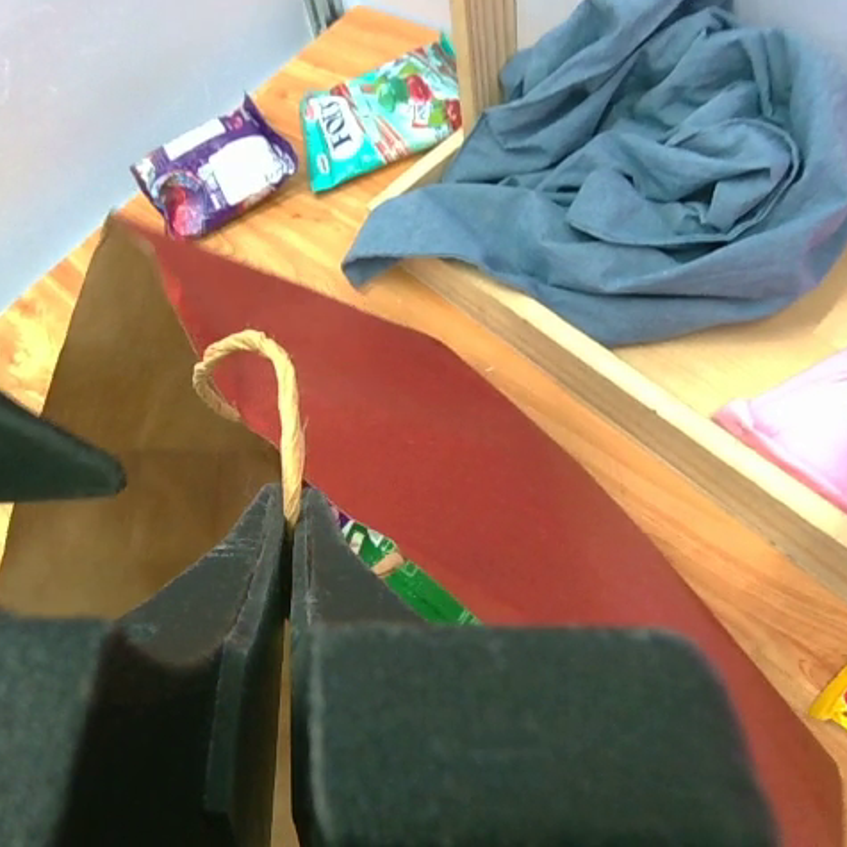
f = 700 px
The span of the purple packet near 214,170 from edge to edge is 13.3 cm.
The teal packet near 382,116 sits 63.8 cm from the camera.
